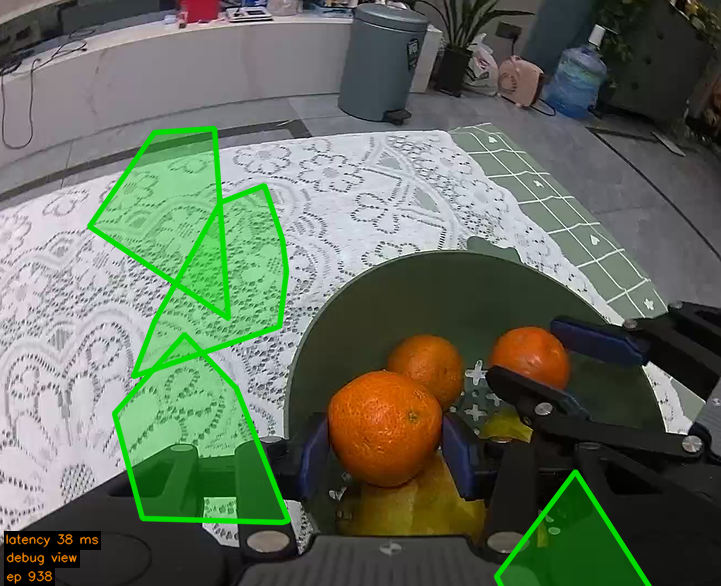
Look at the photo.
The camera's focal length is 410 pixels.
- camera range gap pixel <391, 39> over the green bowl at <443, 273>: 0.901m
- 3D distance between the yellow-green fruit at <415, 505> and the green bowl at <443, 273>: 0.124m
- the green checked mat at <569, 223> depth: 0.414m
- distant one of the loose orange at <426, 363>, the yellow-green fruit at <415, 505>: the loose orange
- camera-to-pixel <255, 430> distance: 0.219m
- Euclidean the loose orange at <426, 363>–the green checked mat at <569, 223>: 0.303m
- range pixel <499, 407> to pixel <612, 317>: 0.174m
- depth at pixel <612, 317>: 0.329m
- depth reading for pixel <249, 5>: 1.219m
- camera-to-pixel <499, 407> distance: 0.248m
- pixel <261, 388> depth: 0.237m
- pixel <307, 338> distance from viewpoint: 0.170m
